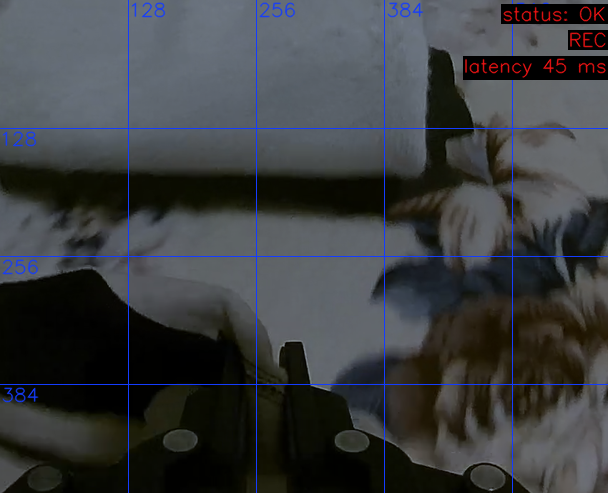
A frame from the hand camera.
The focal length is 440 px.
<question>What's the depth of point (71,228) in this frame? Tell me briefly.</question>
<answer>The depth is 0.248m.</answer>
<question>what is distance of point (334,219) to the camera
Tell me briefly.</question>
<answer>Its depth is about 0.228m.</answer>
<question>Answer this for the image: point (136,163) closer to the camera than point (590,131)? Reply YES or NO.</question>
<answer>YES.</answer>
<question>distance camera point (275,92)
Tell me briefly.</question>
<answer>It's 0.167m away.</answer>
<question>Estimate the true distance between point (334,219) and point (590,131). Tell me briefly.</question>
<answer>The distance is about 0.174m.</answer>
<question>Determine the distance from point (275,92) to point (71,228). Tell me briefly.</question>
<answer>It's about 0.165m.</answer>
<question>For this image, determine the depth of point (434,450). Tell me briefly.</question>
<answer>Approximately 0.180m.</answer>
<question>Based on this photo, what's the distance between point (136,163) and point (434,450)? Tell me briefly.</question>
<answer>approx 0.190m</answer>
